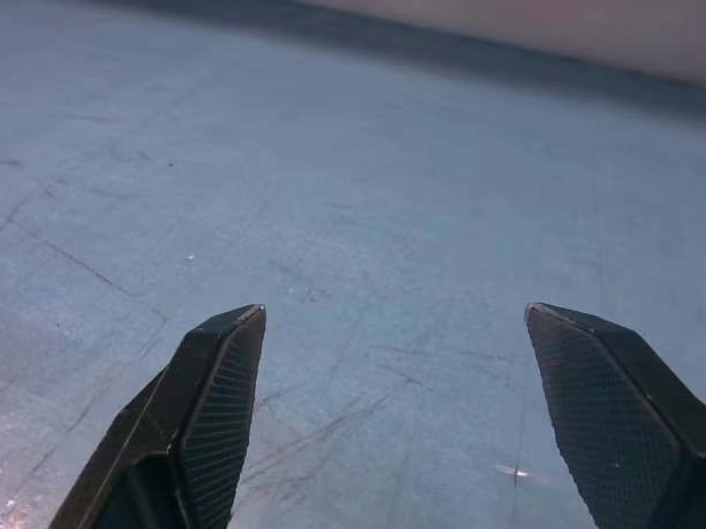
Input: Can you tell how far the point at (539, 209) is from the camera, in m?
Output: 0.269 m
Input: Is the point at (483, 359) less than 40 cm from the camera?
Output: yes
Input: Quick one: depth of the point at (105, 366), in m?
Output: 0.170 m
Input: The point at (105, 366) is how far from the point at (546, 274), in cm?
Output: 20.4 cm
